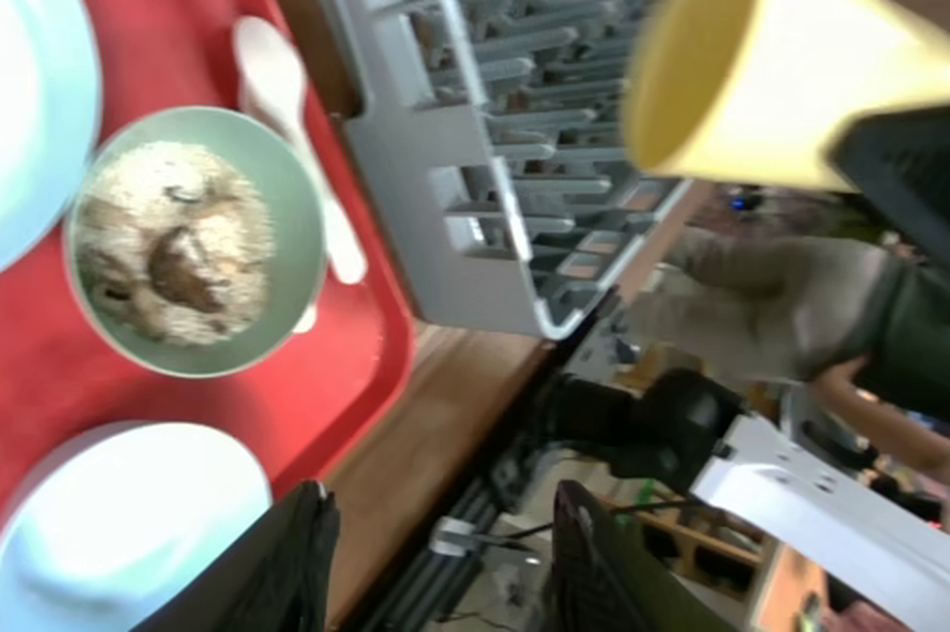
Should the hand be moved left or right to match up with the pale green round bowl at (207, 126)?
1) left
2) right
1) left
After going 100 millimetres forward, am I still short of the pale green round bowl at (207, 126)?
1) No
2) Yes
2) Yes
